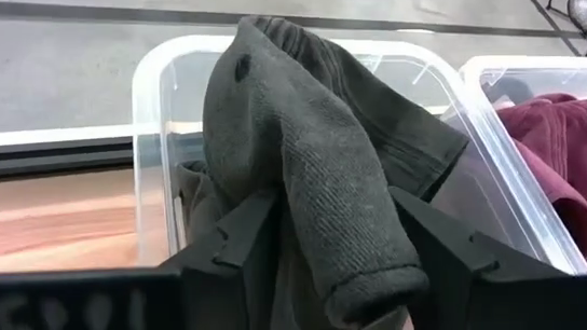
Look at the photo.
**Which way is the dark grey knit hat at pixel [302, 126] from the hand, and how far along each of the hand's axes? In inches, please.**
That's 0.4 in to the left, 1.1 in up and 0.5 in back.

